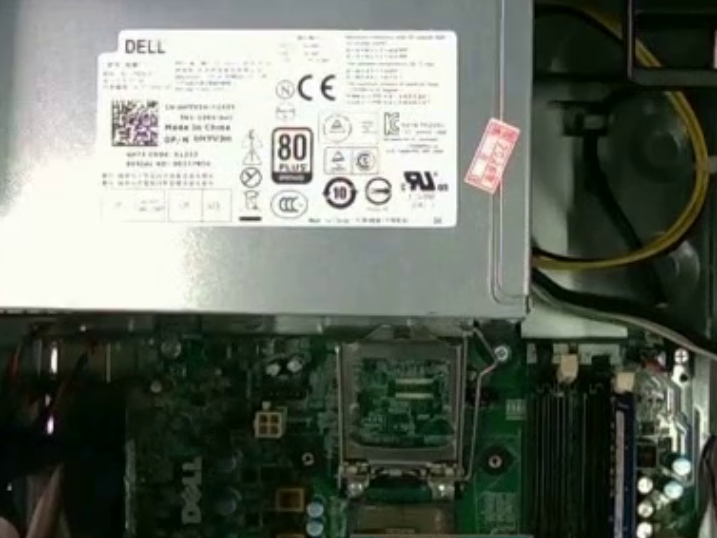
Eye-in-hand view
In the actual world, the point at x=394, y=293 is how far from the point at x=116, y=156 (m)? Just the number.
=> 0.067
How far apart, point to point, are the point at x=569, y=348 and the point at x=310, y=348 (m)? Just the number.
=> 0.104
From the camera's point of view, is the point at x=116, y=156 or the point at x=170, y=457 farther away?
=> point at x=170, y=457
Between the point at x=394, y=293 and the point at x=151, y=411, which is at greater depth?
=> point at x=151, y=411
Please report the distance between the lens and the point at x=310, y=348. (in m) Just the number.
=> 0.304
Give me the range from the camera to the point at x=310, y=428. (in m) Just the number.
=> 0.301
distance the point at x=170, y=457 and the point at x=151, y=411
(in m) Just the number.
=> 0.020
So how far away from us is the point at x=569, y=348 in this picture (m)? Just the number.
=> 0.297
